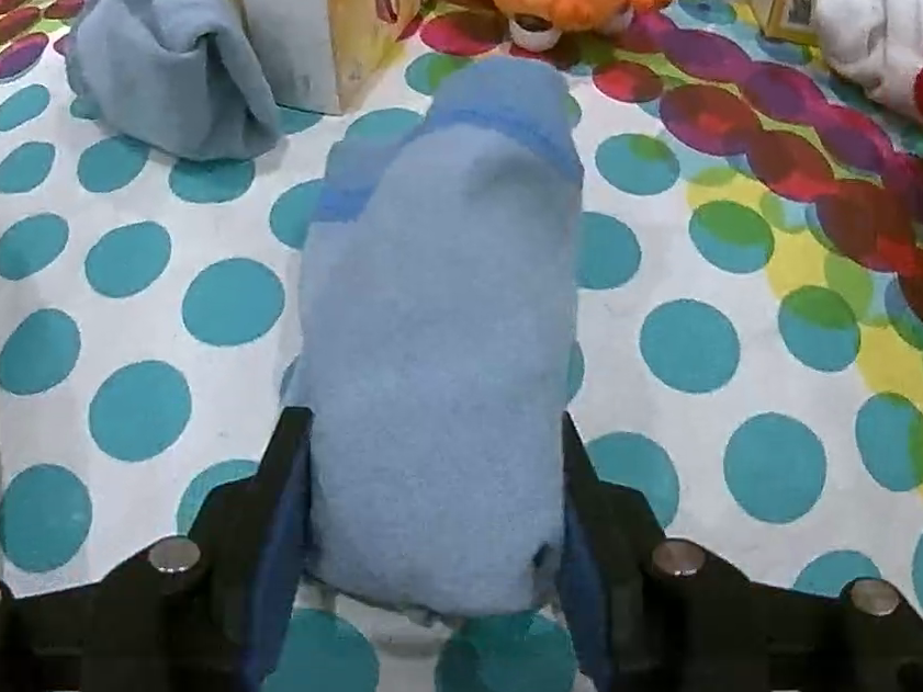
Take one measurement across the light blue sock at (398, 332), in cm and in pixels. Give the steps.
True span: about 4.4 cm
Edge pixels: (300, 326), (576, 345)
Apparent span = sqrt((576 - 300)^2 + (345 - 326)^2) = 277 px
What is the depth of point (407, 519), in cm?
8.9
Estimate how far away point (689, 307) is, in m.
0.149
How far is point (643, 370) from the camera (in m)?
0.139
